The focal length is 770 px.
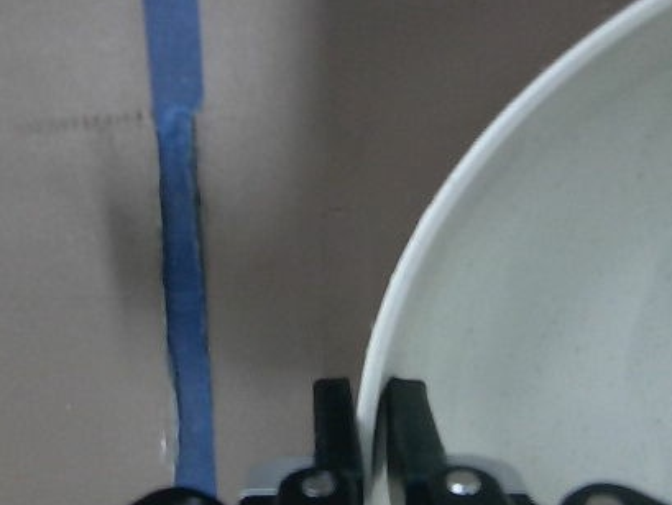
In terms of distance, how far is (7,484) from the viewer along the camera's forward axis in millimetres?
173

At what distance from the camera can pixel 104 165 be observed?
0.148 metres

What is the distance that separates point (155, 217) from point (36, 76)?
3.4 cm

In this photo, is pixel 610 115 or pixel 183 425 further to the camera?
pixel 183 425

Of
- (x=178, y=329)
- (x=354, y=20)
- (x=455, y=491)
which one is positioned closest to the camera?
(x=455, y=491)

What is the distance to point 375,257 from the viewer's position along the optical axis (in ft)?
0.521

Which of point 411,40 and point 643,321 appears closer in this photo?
point 411,40

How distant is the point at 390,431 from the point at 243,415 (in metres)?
0.045

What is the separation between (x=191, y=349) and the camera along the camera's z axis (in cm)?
16.4

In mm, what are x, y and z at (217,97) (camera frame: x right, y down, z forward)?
(-22, -29, 144)

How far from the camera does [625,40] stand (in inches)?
5.52

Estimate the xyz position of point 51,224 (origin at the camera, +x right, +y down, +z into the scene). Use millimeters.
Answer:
(-56, -6, 151)

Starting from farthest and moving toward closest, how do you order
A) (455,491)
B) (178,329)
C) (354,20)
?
(178,329) → (354,20) → (455,491)

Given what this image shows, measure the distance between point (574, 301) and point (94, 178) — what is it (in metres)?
0.100

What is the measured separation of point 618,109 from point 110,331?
0.362 ft

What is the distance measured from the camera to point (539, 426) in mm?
170

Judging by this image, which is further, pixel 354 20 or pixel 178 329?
pixel 178 329

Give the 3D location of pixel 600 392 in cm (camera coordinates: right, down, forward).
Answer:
(5.7, 3.0, 16.9)

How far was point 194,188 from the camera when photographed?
5.92 inches

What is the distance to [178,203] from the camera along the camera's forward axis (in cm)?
15.1

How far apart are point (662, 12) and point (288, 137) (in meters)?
0.072

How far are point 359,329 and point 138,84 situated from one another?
67mm

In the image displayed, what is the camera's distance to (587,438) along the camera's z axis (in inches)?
6.78
